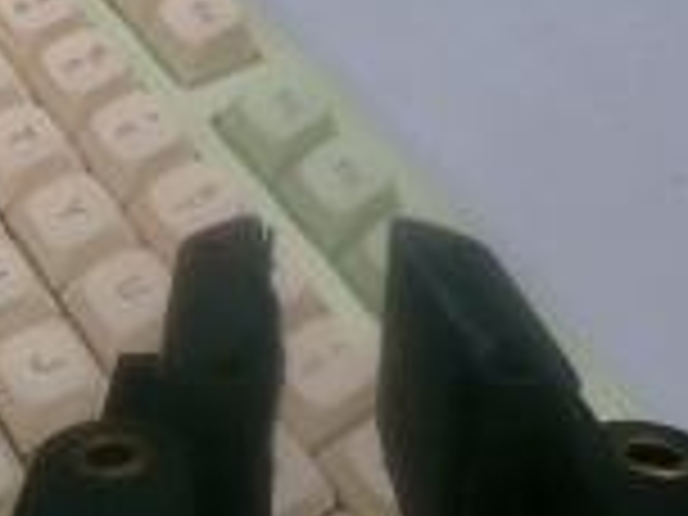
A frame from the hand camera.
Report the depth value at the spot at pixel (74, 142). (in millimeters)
Roughly 181mm.
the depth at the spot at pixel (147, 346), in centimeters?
Around 15.6cm.
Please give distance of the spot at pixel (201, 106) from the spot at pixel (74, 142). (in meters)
Estimated: 0.027m.
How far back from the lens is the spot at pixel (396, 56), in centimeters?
Approximately 26.7cm.
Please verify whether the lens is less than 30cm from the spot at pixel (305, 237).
yes
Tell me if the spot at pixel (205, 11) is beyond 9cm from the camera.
yes
